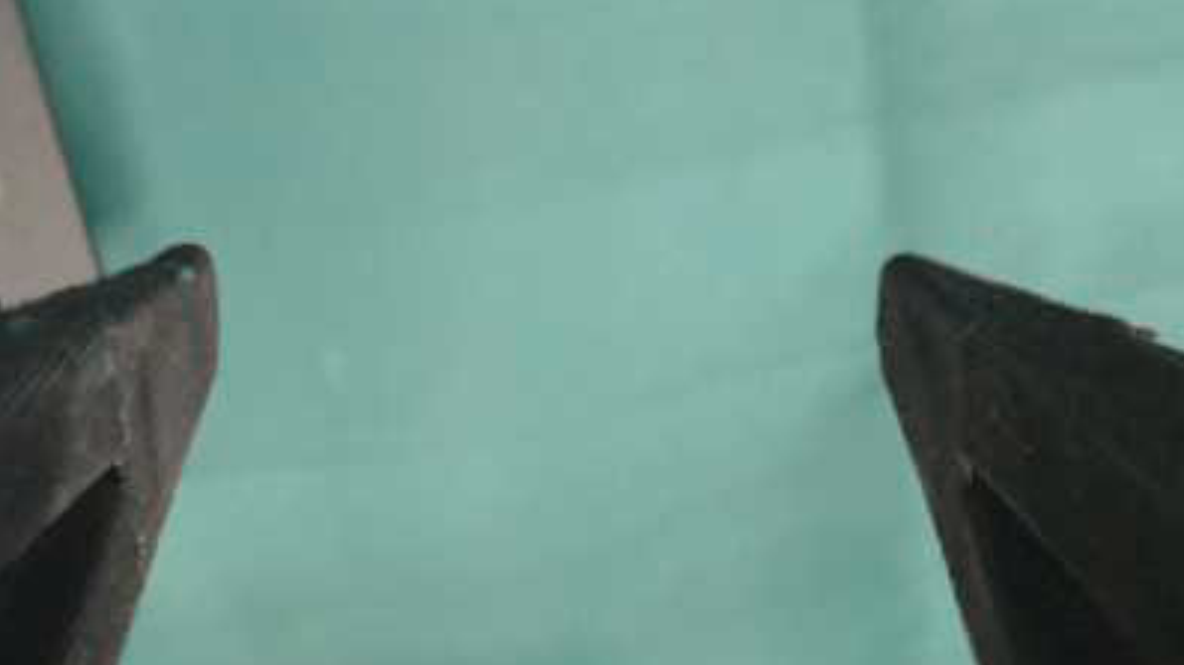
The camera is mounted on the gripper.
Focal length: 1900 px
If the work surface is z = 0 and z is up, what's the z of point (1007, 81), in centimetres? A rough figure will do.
0 cm

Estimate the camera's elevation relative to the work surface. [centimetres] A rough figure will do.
39 cm

